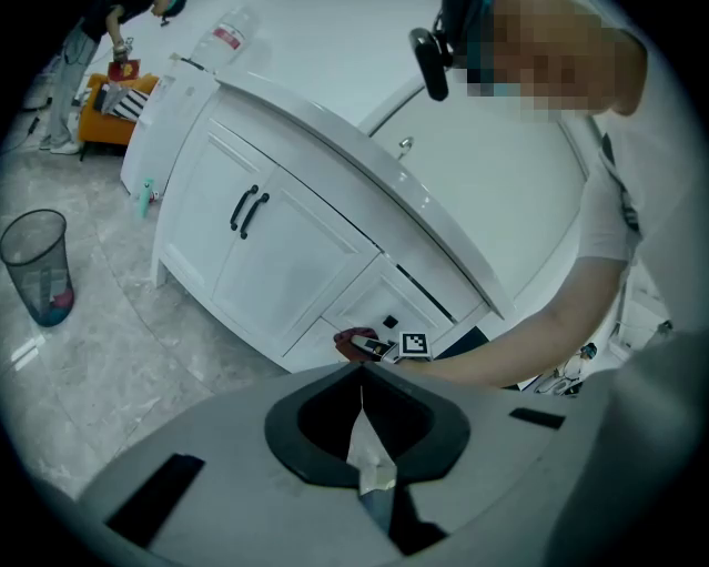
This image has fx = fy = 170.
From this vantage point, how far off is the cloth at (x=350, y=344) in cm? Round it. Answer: about 39 centimetres
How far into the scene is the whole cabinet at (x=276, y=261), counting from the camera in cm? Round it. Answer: about 36 centimetres
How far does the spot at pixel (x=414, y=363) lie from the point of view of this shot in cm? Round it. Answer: about 30 centimetres
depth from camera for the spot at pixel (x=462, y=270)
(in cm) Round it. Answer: about 34 centimetres
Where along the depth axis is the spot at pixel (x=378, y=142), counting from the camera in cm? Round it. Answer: about 75 centimetres
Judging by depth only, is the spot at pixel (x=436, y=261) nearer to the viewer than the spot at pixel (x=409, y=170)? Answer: yes
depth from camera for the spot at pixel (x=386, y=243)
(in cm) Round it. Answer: about 34 centimetres
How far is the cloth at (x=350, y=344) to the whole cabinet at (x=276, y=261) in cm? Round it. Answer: about 26 centimetres
